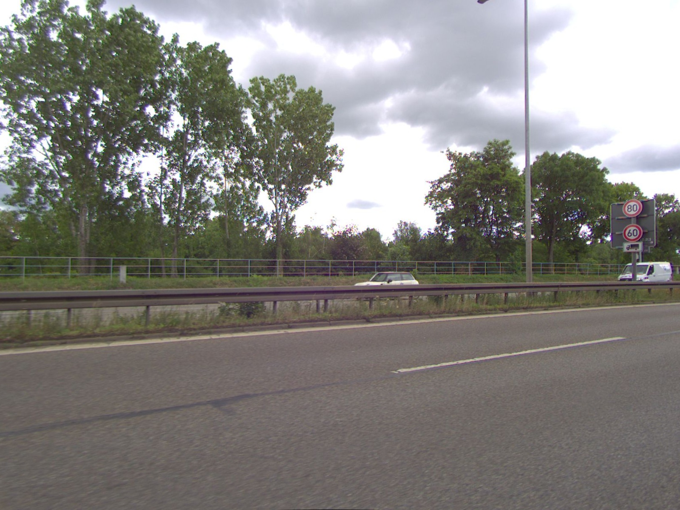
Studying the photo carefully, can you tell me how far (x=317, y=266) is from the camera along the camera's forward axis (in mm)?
37292

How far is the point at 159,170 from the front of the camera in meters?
28.0

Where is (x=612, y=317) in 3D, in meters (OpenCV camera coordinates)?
(7.12, 1.57, 11.05)

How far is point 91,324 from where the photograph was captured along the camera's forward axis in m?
7.51

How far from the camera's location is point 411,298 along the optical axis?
11.4 metres

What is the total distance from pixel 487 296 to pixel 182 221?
74.2ft

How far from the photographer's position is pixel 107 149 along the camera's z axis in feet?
87.0

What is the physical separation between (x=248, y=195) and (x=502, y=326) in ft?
106

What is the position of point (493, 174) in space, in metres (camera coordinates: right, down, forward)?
(15.01, -7.58, 41.40)

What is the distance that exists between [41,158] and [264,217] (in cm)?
1559

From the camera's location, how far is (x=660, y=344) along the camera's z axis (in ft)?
25.1

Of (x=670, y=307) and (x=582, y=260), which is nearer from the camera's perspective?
(x=670, y=307)

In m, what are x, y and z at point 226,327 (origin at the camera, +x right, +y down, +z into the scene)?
(-2.24, 1.37, 8.23)

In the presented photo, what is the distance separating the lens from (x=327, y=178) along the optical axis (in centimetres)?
3308

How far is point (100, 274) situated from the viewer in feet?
84.8

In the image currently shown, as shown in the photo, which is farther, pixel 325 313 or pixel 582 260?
pixel 582 260

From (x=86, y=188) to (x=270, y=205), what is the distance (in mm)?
12216

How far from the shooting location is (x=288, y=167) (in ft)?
116

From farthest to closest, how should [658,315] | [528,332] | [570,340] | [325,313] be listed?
1. [658,315]
2. [325,313]
3. [528,332]
4. [570,340]

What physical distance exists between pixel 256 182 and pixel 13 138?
1793 centimetres

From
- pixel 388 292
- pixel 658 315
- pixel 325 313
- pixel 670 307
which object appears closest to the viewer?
pixel 325 313

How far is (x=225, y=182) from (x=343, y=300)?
26.7 m

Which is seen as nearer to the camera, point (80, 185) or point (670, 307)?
point (670, 307)
